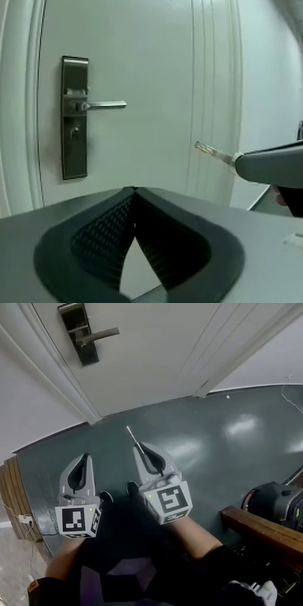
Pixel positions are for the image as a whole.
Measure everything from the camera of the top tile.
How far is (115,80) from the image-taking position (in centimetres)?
45.4

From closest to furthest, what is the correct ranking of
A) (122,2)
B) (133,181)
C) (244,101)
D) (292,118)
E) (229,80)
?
(122,2) → (133,181) → (229,80) → (244,101) → (292,118)

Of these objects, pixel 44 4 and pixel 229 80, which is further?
pixel 229 80

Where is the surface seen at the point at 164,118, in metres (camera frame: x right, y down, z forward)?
(0.048, -0.114, 0.608)

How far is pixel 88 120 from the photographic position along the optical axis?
440 millimetres

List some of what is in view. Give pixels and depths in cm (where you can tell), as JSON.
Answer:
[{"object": "key", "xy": [215, 153]}, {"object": "lock plate", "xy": [74, 116], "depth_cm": 40.7}]

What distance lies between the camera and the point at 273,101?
4.506ft

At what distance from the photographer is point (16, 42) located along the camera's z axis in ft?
0.86

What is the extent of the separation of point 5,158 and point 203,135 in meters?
0.73

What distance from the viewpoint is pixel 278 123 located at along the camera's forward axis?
1.58 meters

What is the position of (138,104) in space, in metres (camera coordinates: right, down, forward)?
(-0.040, -0.147, 0.523)

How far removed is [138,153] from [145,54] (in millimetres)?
327

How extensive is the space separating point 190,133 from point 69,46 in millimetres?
557

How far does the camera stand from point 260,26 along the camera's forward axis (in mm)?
995

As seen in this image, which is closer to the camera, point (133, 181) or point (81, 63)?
point (81, 63)

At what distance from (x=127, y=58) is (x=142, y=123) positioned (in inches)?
8.42

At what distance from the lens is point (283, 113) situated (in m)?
1.66

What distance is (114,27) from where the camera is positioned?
0.40m
